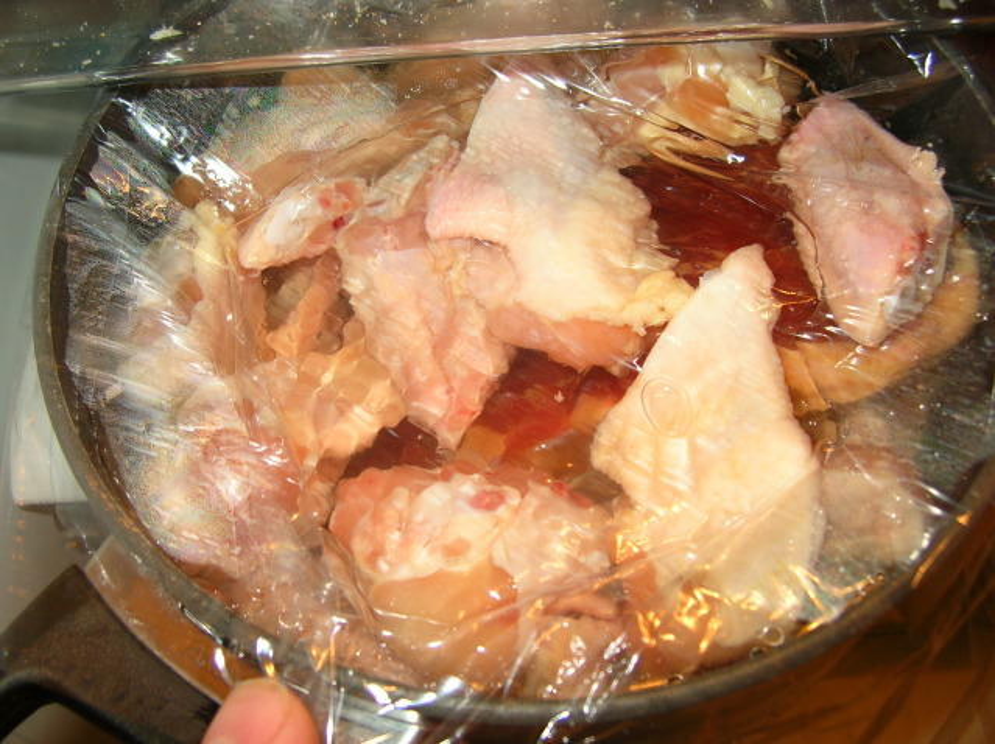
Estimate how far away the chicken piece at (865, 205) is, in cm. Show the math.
Edge pixels: (829, 96), (895, 329)
Physical size ≈ 7.1 cm
Size in pixels = √((895 − 829)² + (329 − 96)²) = 242 px
Focal length ≈ 1030 px
Distance = focal length × physical size ÷ size in pixels = 1030 × 7.1 ÷ 242 = 30.2 cm
